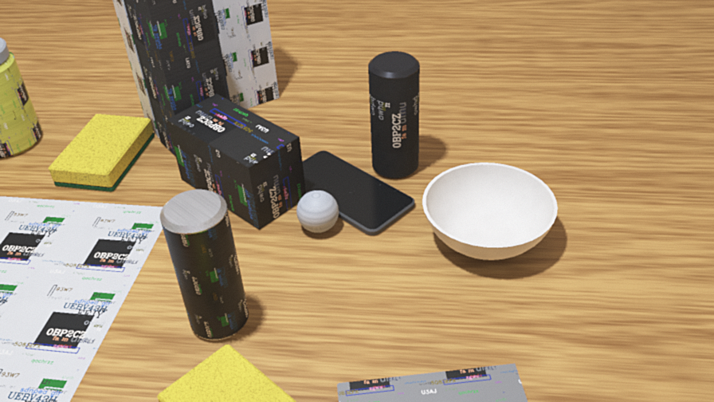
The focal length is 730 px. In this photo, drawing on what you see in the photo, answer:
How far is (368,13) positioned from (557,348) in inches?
27.05

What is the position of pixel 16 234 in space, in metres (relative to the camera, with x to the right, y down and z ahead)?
(-0.359, 0.036, 0.769)

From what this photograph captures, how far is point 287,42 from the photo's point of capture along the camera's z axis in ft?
3.547

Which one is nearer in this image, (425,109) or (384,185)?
(384,185)

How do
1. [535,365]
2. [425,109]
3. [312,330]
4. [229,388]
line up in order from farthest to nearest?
[425,109] → [312,330] → [535,365] → [229,388]

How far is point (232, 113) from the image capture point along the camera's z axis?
78.1 cm

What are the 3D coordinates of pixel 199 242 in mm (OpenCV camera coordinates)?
(-123, 32, 568)

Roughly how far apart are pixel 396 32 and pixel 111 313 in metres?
0.617

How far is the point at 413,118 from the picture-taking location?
768mm

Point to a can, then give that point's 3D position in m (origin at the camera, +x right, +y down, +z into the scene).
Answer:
(394,113), at (0.039, -0.090, 0.755)

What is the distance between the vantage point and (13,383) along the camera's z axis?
619mm

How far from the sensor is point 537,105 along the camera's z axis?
0.917 metres

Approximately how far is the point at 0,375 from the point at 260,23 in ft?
1.593

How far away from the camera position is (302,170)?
2.521 feet

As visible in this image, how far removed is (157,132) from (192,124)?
0.475 feet

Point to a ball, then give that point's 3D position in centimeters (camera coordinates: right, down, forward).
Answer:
[317, 211], at (-3.9, 1.1, 72.2)

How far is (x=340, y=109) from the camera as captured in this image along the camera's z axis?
0.931 metres

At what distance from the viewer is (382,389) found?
0.561 meters

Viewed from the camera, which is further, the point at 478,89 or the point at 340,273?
the point at 478,89

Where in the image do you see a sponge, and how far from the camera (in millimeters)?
[102,152], 833 millimeters
